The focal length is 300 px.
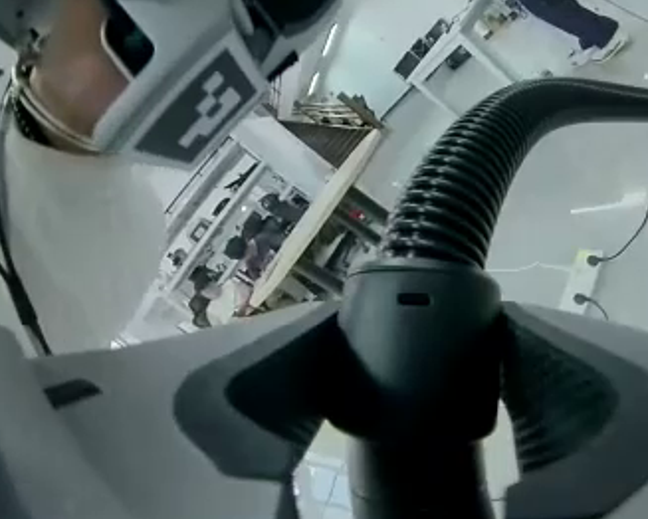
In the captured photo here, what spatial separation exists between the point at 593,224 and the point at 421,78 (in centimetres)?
130.9

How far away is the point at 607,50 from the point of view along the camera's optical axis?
0.842m

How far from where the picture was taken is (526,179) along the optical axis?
1250mm

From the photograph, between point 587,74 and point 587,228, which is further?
point 587,74

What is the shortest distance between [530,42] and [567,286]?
9.513ft

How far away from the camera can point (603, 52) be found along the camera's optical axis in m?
0.871

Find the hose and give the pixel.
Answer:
(462,165)

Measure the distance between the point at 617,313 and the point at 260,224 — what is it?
125.48 inches

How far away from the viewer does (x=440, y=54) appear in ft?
4.087

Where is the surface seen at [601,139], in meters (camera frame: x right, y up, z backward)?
(1.154, 0.433, -0.838)

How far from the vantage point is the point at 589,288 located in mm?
692

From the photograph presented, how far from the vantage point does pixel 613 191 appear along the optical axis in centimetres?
72.7

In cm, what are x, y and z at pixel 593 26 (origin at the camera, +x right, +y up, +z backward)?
(134.8, 112.5, -79.6)

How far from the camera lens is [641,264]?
0.566 m

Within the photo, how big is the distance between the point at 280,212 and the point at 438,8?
4.446m

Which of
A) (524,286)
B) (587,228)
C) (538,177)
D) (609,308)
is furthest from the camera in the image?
(538,177)

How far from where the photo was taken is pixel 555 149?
1108 millimetres
